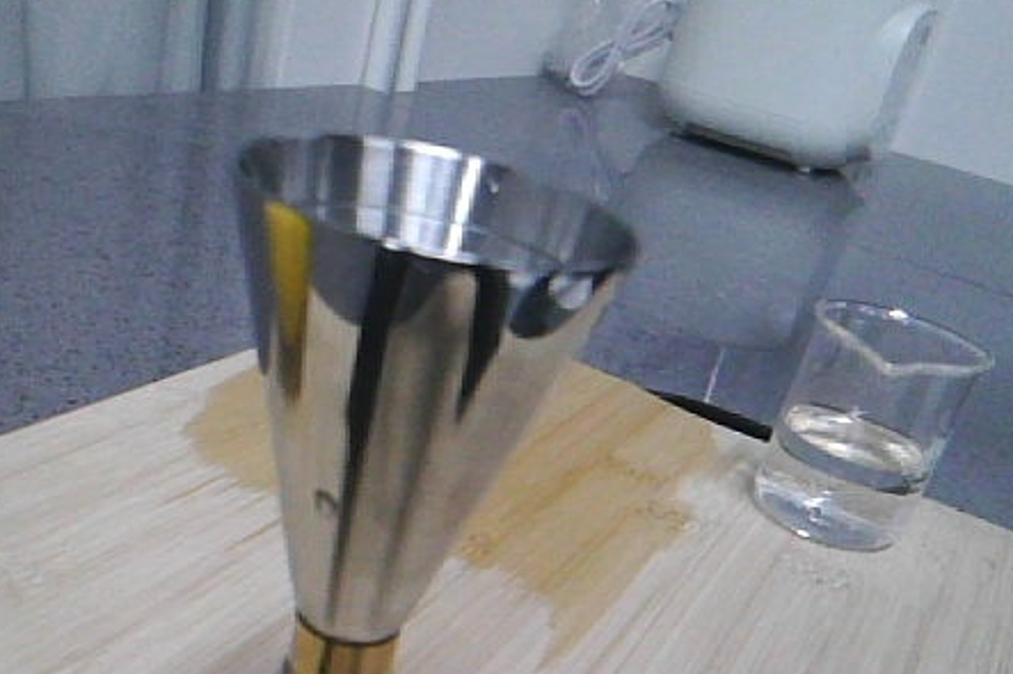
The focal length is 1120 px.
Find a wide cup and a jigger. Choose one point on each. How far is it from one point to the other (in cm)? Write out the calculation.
Wide cup: at (888, 375), depth ≈ 30.7 cm
Jigger: at (431, 284), depth ≈ 11.2 cm
Gap in the image plane ≈ 12.8 cm
Depth gap = 30.7 - 11.2 = 19.5 cm
Distance = √(gap in the image plane² + depth gap²) = √(12.8² + 19.5²) = 23.3 cm
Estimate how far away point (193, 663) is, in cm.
23.0
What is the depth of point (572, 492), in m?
0.331
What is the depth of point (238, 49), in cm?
83.3
